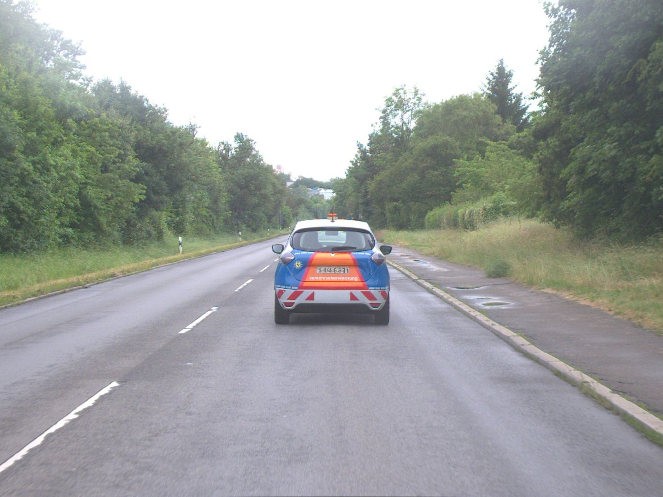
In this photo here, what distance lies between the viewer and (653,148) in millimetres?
34530

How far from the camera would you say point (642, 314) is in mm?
20328

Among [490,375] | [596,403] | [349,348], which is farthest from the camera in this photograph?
[349,348]

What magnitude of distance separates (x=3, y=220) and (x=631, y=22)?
22158 mm

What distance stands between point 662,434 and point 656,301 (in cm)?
1270

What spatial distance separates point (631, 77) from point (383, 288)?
1606 cm

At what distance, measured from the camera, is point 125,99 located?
74.6m

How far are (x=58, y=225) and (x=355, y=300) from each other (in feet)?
118

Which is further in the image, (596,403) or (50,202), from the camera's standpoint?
(50,202)

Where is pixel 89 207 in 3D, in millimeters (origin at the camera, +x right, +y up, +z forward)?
(-10361, 1727, 60722)

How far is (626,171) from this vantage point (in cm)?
3368

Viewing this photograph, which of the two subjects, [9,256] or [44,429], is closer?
[44,429]

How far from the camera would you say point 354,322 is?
20.9 m

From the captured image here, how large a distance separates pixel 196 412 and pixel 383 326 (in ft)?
29.4

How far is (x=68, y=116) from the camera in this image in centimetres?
5550

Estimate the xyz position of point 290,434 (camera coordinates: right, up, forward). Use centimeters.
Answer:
(-29, -133, 1021)

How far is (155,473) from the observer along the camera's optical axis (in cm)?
850

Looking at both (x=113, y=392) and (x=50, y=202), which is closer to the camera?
(x=113, y=392)

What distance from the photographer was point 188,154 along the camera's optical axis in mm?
75393

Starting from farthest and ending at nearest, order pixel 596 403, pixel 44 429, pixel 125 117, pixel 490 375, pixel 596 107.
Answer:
pixel 125 117
pixel 596 107
pixel 490 375
pixel 596 403
pixel 44 429

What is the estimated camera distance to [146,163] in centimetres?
6252

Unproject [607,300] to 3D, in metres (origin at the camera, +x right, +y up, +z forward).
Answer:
(4.55, -0.86, 23.43)

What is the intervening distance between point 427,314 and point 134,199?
4109cm
